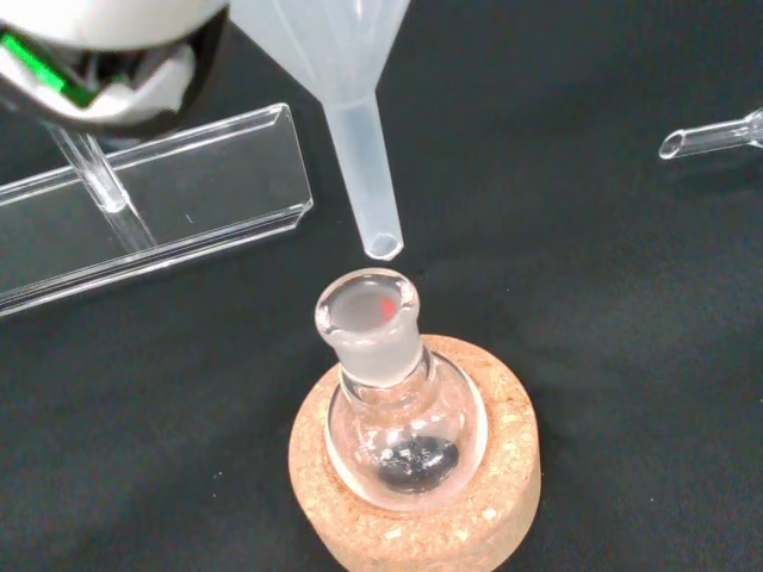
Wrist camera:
Tell me: the small round-bottom flask located at (407, 426) or the black cloth located at (591, 261), which is nearer the camera? Format: JSON
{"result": "small round-bottom flask"}
Width of the small round-bottom flask located at (407, 426) please. (Unit: meters) Format: JSON
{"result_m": 0.042}
